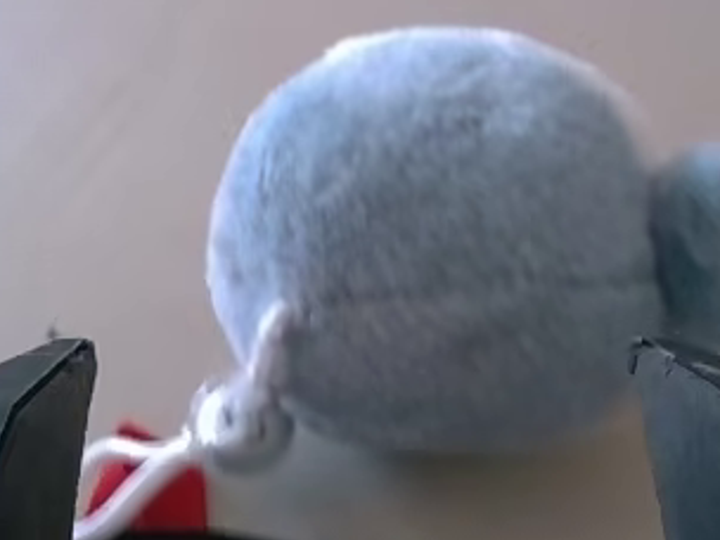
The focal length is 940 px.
Range to point <460, 228>?
A. 8.6 cm
B. 5.4 cm
C. 22.3 cm
D. 13.9 cm
Answer:
D
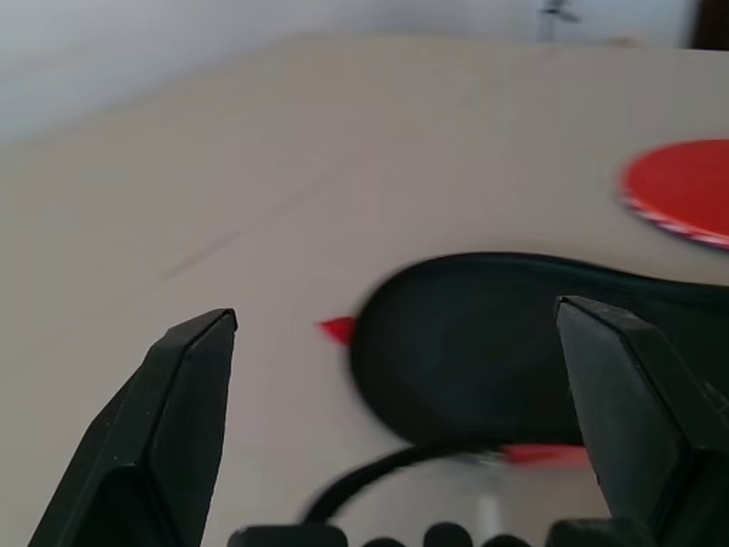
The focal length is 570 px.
Range to point <461, 543>?
A. 11.9 cm
B. 6.2 cm
Answer:
B
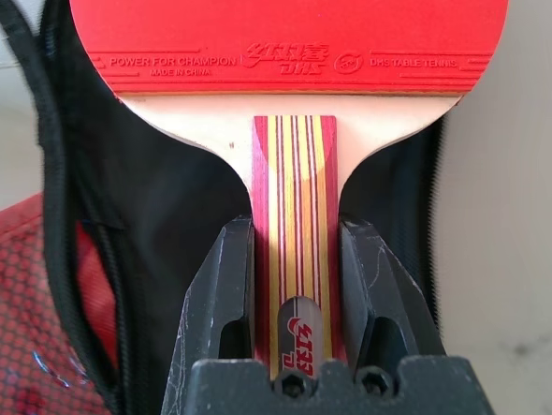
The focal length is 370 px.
Range to point <289, 289>?
A. 18.2 cm
B. 9.6 cm
Answer:
B
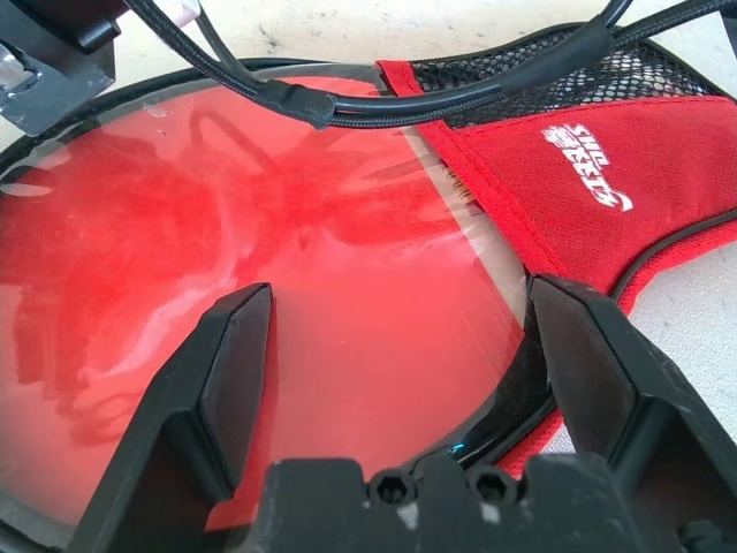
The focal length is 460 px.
Range to point <104, 415>?
A. 11.4 cm
B. 7.2 cm
Answer:
A
